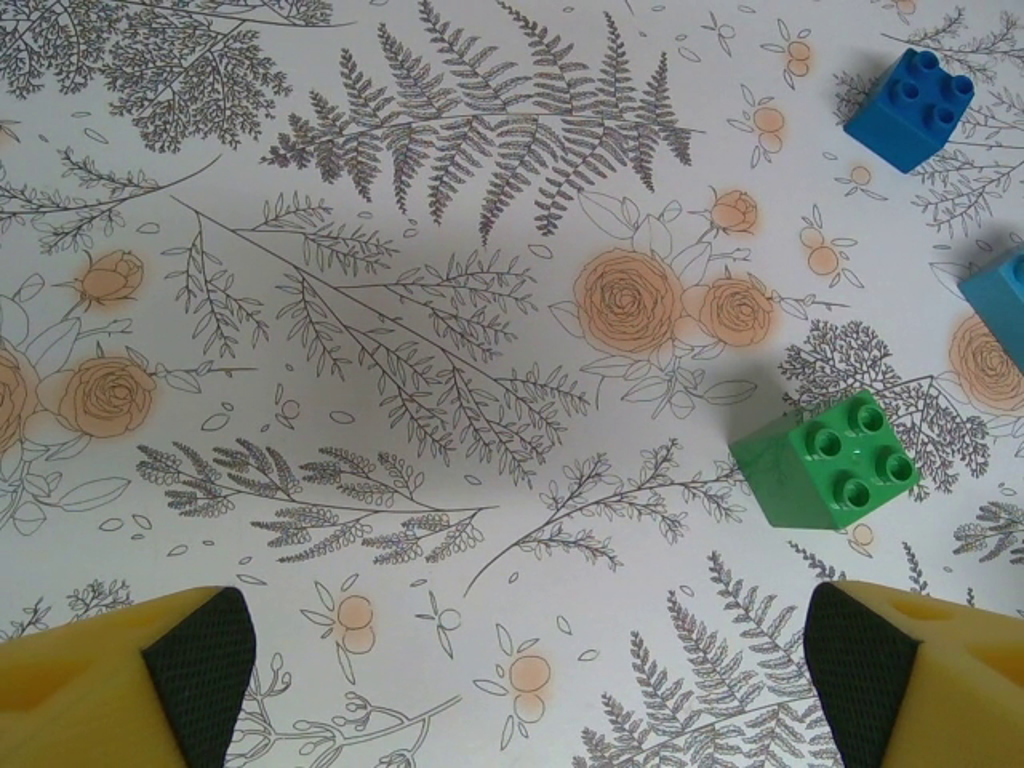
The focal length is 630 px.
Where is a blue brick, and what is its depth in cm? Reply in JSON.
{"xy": [911, 108], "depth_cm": 23.3}
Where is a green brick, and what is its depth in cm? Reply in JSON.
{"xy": [831, 458], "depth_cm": 17.8}
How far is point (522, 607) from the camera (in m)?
0.20
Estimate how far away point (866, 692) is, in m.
0.08
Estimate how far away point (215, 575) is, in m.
0.19
